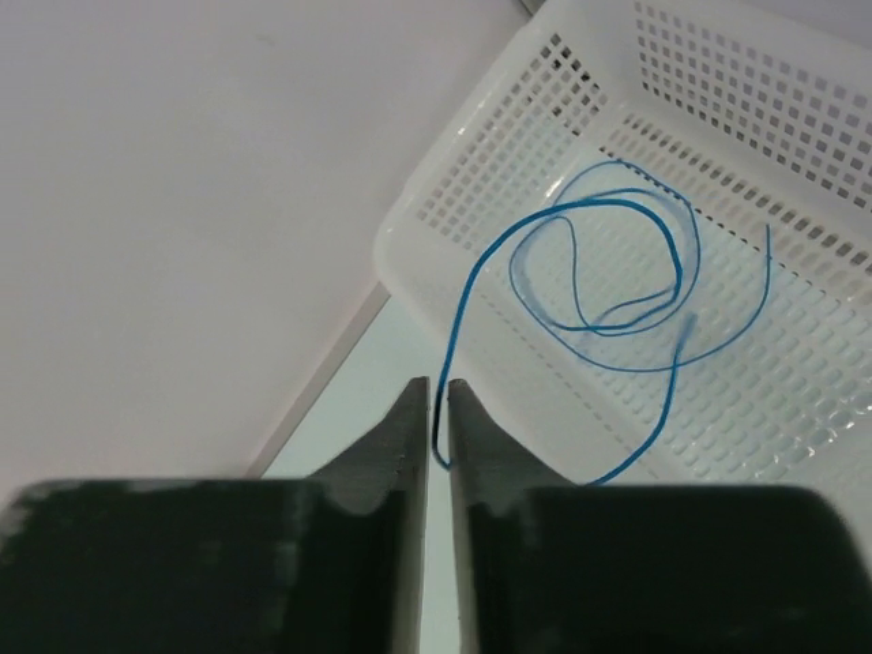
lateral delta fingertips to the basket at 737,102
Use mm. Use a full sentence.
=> The left-right offset of the basket at 737,102 with respect to the end effector is 185 millimetres right.
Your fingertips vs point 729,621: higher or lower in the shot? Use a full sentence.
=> In the shot, the fingertips appear higher than point 729,621.
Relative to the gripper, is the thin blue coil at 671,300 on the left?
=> no
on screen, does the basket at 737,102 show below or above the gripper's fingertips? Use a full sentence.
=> The basket at 737,102 appears above the gripper's fingertips in the photo.
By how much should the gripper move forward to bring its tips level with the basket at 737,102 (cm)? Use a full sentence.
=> Along the tool axis, the basket at 737,102 sits beyond the tool tip by 23.6 centimetres.
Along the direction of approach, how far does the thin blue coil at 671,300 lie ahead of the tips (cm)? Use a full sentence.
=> The fingertips would draw even with the thin blue coil at 671,300 after a forward move of 17.2 centimetres.
